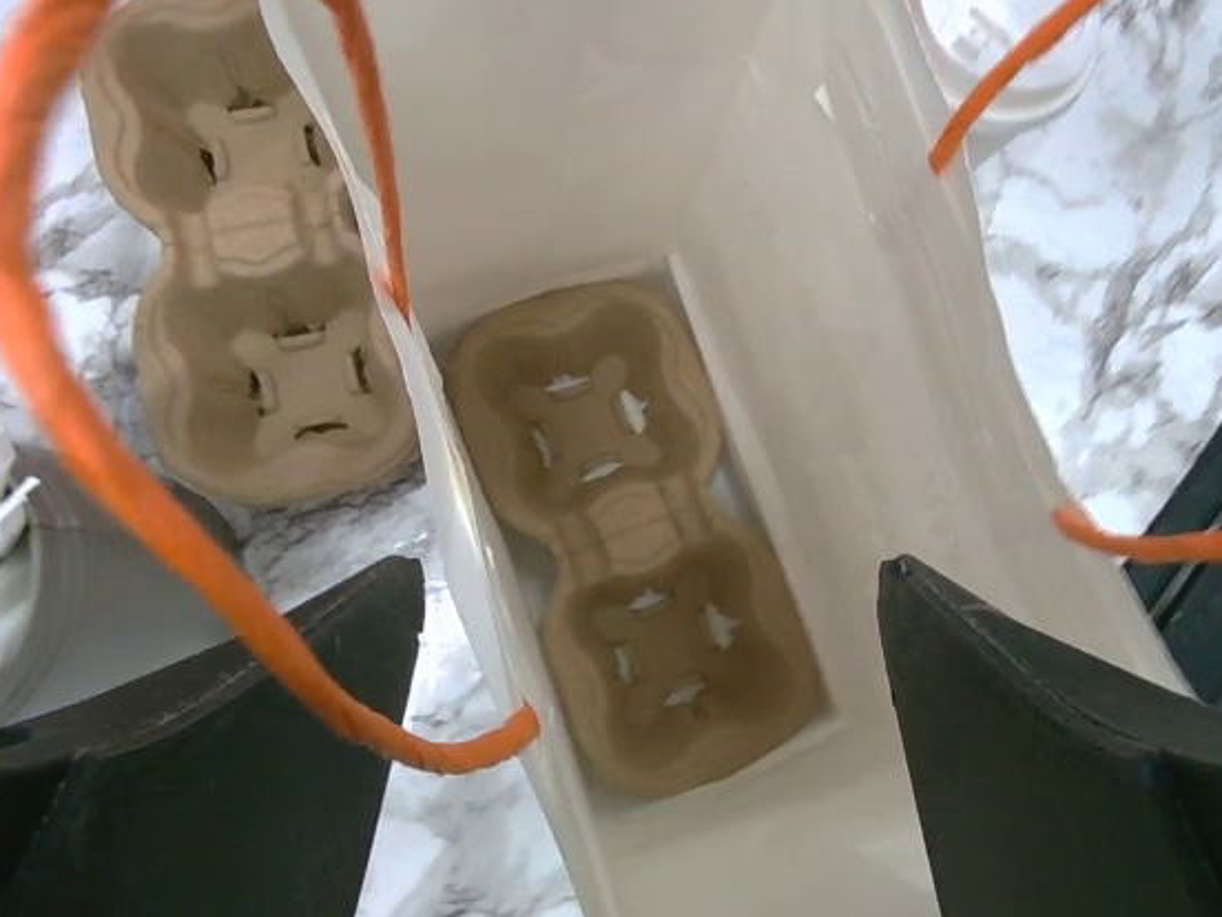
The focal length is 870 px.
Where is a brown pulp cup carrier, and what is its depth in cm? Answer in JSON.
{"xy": [680, 656], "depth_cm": 38.5}
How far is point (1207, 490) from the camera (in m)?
0.455
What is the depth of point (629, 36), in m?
0.206
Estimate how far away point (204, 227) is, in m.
0.347
